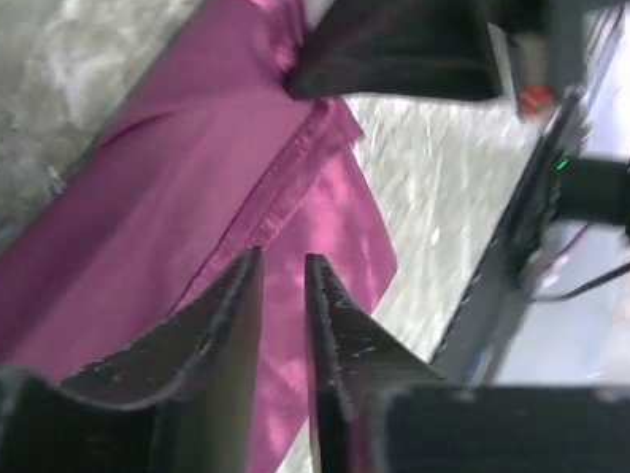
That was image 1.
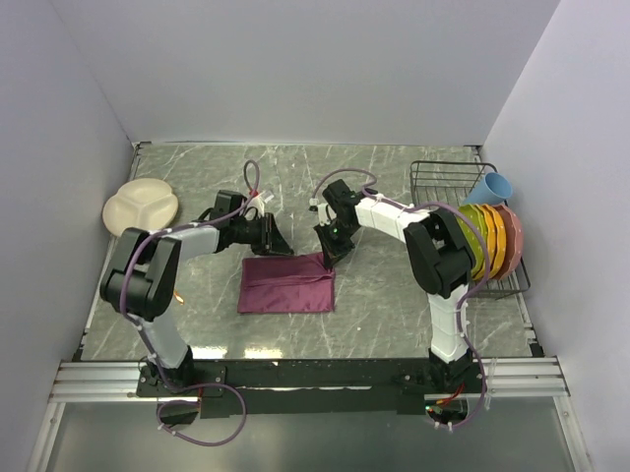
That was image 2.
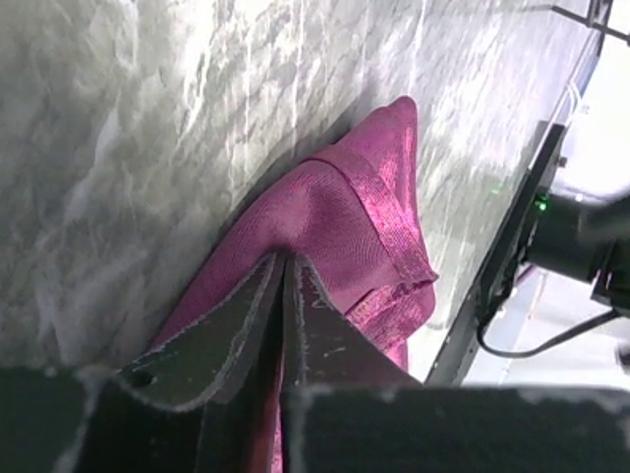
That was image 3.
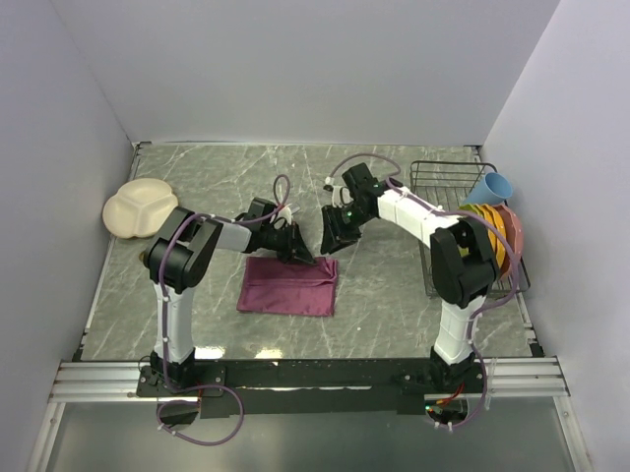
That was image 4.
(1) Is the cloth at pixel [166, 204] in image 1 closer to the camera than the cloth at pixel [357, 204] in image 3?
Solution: No.
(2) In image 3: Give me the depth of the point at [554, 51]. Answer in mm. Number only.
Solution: 437
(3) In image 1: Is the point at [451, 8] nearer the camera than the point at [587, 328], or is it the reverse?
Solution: point at [451, 8]
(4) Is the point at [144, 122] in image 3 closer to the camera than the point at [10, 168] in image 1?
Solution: Yes.
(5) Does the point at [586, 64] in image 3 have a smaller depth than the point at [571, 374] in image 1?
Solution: Yes.
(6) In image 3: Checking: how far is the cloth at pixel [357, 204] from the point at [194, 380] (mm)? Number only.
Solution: 80
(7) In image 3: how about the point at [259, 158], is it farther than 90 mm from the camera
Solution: Yes.
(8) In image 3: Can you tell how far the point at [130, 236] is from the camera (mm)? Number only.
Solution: 110
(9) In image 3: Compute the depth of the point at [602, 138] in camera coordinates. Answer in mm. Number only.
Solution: 787
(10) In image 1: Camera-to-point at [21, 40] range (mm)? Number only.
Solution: 157
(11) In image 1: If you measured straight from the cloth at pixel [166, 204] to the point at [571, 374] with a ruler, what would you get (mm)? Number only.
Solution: 741
